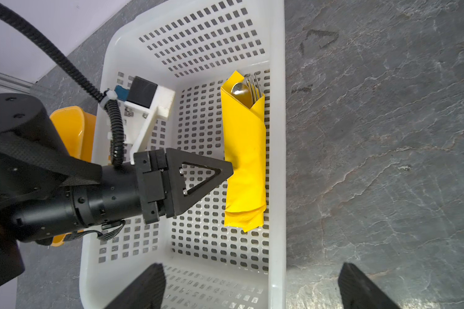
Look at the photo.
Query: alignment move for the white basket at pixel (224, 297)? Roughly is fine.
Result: Just 30 mm to the left and 162 mm down.
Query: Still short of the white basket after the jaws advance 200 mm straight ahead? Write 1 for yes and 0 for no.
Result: 0
